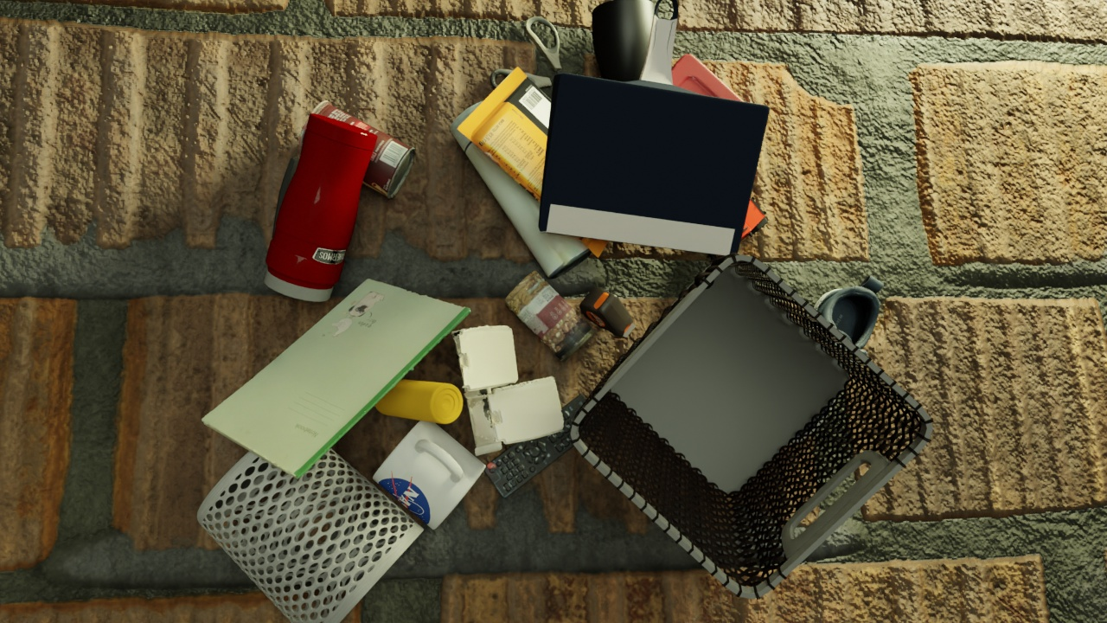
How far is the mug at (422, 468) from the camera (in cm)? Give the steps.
Edges: (397, 445), (461, 500)
Actual size ≈ 9.4 cm
Size in pixels = sqrt((461 - 397)^2 + (500 - 445)^2) = 84 px
Focal length ≈ 790 px
Distance from the camera = focal length * actual size / size in pixels = 790 * 9.4 / 84 = 88.4 cm
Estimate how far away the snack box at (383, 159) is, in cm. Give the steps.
Edges: (312, 112), (410, 167)
Actual size ≈ 13.7 cm
Size in pixels = sqrt((410 - 312)^2 + (167 - 112)^2) = 112 px
Distance from the camera = focal length * actual size / size in pixels = 790 * 13.7 / 112 = 96.6 cm
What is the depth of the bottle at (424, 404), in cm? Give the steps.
Edges: (382, 398), (462, 410)
Actual size ≈ 9.1 cm
Size in pixels = sqrt((462 - 382)^2 + (410 - 398)^2) = 81 px
Distance from the camera = focal length * actual size / size in pixels = 790 * 9.1 / 81 = 88.8 cm
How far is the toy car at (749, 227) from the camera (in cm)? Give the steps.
Edges: (757, 205), (715, 261)
Actual size ≈ 9.1 cm
Size in pixels = sqrt((757 - 715)^2 + (261 - 205)^2) = 70 px
Distance from the camera = focal length * actual size / size in pixels = 790 * 9.1 / 70 = 102.7 cm
